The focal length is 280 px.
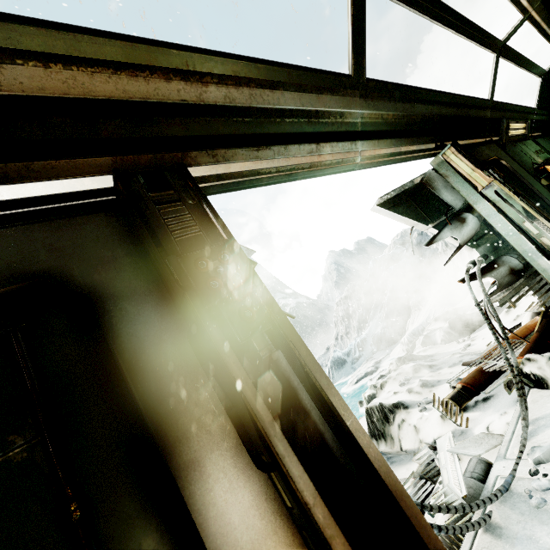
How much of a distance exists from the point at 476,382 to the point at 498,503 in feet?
7.12

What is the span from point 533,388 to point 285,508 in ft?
11.4

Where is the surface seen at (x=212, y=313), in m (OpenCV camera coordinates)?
(-0.21, 0.13, 0.94)

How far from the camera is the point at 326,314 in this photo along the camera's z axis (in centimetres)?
5147

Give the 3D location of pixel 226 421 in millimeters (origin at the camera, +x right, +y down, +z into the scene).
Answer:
(-166, 502, 942)

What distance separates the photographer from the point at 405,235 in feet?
74.0

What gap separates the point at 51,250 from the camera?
101cm

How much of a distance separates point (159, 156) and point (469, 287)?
12.1 feet

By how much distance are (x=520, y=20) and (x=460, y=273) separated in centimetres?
1256

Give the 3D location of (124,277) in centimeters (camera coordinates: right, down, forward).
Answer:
(-58, 1, 107)

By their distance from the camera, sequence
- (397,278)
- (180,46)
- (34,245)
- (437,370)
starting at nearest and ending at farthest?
1. (34,245)
2. (180,46)
3. (437,370)
4. (397,278)

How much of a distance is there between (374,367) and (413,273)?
696 cm

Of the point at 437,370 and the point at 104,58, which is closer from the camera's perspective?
the point at 104,58

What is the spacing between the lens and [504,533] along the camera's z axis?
181 cm

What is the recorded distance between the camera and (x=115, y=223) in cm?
117

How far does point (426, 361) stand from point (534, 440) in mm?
3690

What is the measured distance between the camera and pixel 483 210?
3.31 meters

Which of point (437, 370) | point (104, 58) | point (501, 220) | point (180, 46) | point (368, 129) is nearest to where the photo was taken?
point (104, 58)

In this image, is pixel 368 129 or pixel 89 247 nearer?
pixel 89 247

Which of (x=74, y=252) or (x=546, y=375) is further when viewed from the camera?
(x=546, y=375)

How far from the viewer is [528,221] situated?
2957 mm

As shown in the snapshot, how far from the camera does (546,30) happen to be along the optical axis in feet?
14.4

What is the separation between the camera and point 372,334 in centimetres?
1742
